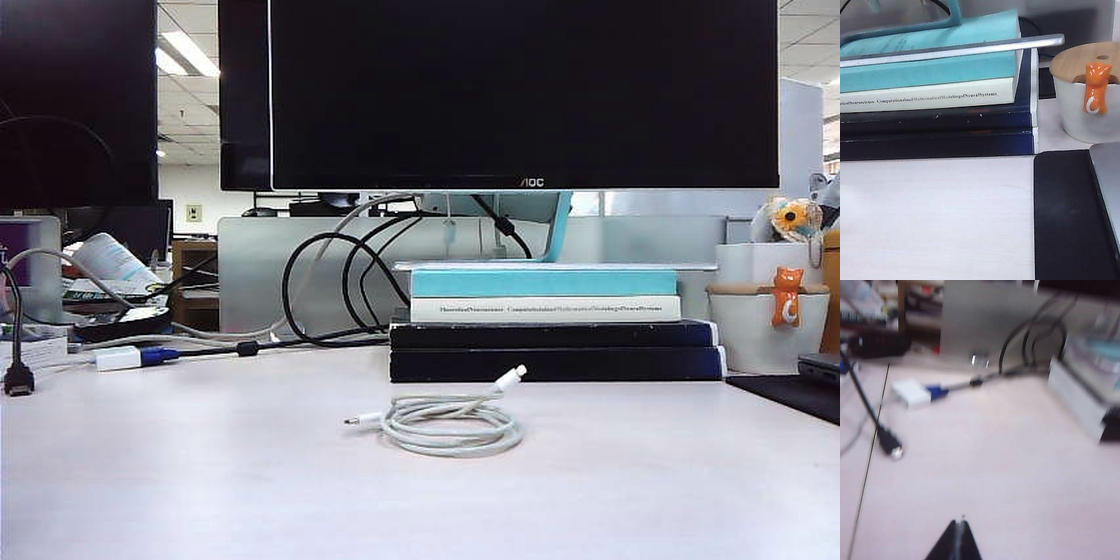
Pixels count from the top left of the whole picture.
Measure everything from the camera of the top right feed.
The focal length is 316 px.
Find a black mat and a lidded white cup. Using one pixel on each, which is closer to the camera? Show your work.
Black mat: pixel (1074, 237), depth ≈ 26.0 cm
Lidded white cup: pixel (1103, 90), depth ≈ 29.5 cm
Depths: 26.0 < 29.5
Closer: black mat
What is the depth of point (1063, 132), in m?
0.377
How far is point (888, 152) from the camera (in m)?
0.379
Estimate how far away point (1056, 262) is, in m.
0.242
